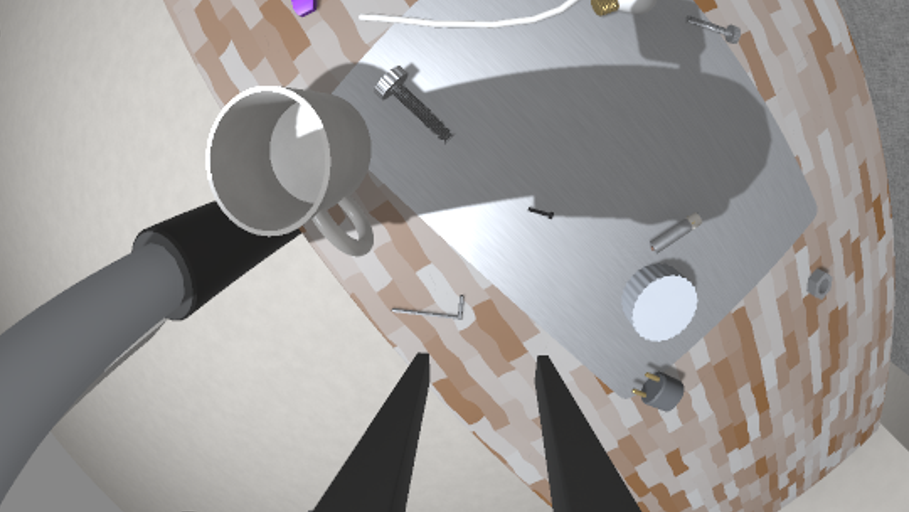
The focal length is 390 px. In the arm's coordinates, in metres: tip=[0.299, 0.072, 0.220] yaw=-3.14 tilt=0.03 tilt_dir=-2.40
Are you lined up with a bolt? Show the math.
Bolt: at (396, 88)
Where the gripper would land: (481, 244)
Offset right in the image ≈ -0.056 m
Offset up in the image ≈ 0.107 m
Image right, in the arm's axes = (cos(yaw), sin(yaw)) = (cos(-3.14), sin(-3.14)) = (-1.000, -0.002)
Image up, in the arm's axes = (-sin(yaw), cos(yaw)) = (0.002, -1.000)
Move = offset right × image right + offset up × image up = -0.056 × (-1.000, -0.002) + 0.107 × (0.002, -1.000) = (0.056, -0.107) m
Target = tip + move = (0.299, 0.072) + (0.056, -0.107) = (0.355, -0.035) m
Distance to move = √(0.056² + (-0.107)²) = 0.121 m
Lined up (within 0.02 m)? 0.121 ≥ 0.02, so no
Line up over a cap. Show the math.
Cap: at (659, 302)
Where the gripper would land: (481, 244)
Offset right in the image ≈ 0.131 m
Offset up in the image ≈ -0.033 m
Image right, in the arm's axes = (cos(yaw), sin(yaw)) = (cos(-3.14), sin(-3.14)) = (-1.000, -0.002)
Image up, in the arm's axes = (-sin(yaw), cos(yaw)) = (0.002, -1.000)
Move = offset right × image right + offset up × image up = 0.131 × (-1.000, -0.002) + (-0.033) × (0.002, -1.000) = (-0.131, 0.033) m
Target = tip + move = (0.299, 0.072) + (-0.131, 0.033) = (0.168, 0.105) m
Distance to move = √((-0.131)² + 0.033²) = 0.135 m
Lined up before the move (within 0.02 m)? 0.135 ≥ 0.02, so no
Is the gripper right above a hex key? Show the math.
Hex key: at (430, 314)
Where the gripper would land: (481, 244)
Offset right in the image ≈ -0.038 m
Offset up in the image ≈ -0.055 m
Image right, in the arm's axes = (cos(yaw), sin(yaw)) = (cos(-3.14), sin(-3.14)) = (-1.000, -0.002)
Image up, in the arm's axes = (-sin(yaw), cos(yaw)) = (0.002, -1.000)
Move = offset right × image right + offset up × image up = -0.038 × (-1.000, -0.002) + (-0.055) × (0.002, -1.000) = (0.038, 0.055) m
Target = tip + move = (0.299, 0.072) + (0.038, 0.055) = (0.337, 0.127) m
Distance to move = √(0.038² + 0.055²) = 0.067 m
Lined up (within 0.02 m)? 0.067 ≥ 0.02, so no
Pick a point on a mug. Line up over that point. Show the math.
Mug: at (287, 164)
Where the gripper would land: (481, 244)
Offset right in the image ≈ -0.141 m
Offset up in the image ≈ 0.059 m
Image right, in the arm's axes = (cos(yaw), sin(yaw)) = (cos(-3.14), sin(-3.14)) = (-1.000, -0.002)
Image up, in the arm's axes = (-sin(yaw), cos(yaw)) = (0.002, -1.000)
Move = offset right × image right + offset up × image up = -0.141 × (-1.000, -0.002) + 0.059 × (0.002, -1.000) = (0.141, -0.059) m
Target = tip + move = (0.299, 0.072) + (0.141, -0.059) = (0.440, 0.013) m
Distance to move = √(0.141² + (-0.059)²) = 0.153 m
Lined up before the move (within 0.02 m)? 0.153 ≥ 0.02, so no
